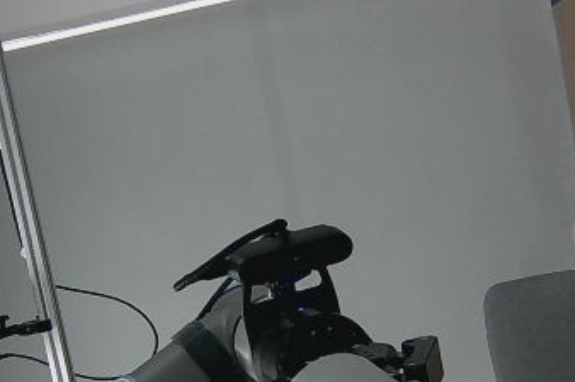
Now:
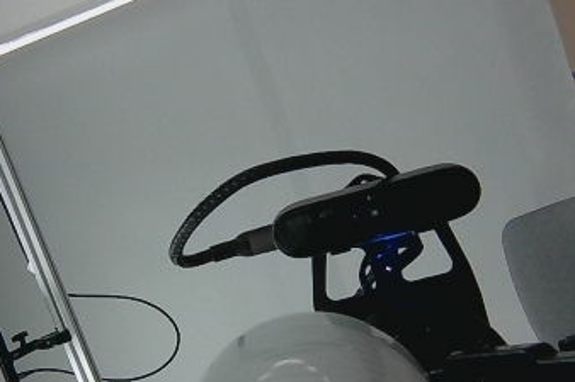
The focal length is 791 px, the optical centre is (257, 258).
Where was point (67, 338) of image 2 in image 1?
[47, 328]
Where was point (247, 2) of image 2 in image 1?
[271, 35]
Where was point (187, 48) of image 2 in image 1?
[207, 69]
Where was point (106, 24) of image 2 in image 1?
[131, 34]
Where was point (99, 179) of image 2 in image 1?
[99, 182]
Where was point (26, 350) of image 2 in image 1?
[5, 333]
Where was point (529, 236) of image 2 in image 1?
[510, 304]
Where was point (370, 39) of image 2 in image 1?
[384, 90]
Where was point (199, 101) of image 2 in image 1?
[210, 122]
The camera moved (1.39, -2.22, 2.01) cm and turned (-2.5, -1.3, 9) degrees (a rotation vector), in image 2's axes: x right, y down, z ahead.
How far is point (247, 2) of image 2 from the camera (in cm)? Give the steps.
In image 1: (271, 35)
Lens distortion: small
With the camera's turn undone = (271, 35) rotated by (2.5, 1.3, -9) degrees = (251, -3)
Shift in y = -3 - 2 = -5 px, too small to triangulate
Depth by eye ≈ 241.2 cm
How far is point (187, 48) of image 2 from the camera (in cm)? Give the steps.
In image 1: (207, 69)
Lens distortion: small
With the camera's turn undone = (207, 69) rotated by (2.5, 1.3, -9) degrees = (193, 41)
Shift in y = 41 - 48 = -7 px, too small to triangulate
Depth by eye ≈ 245.0 cm
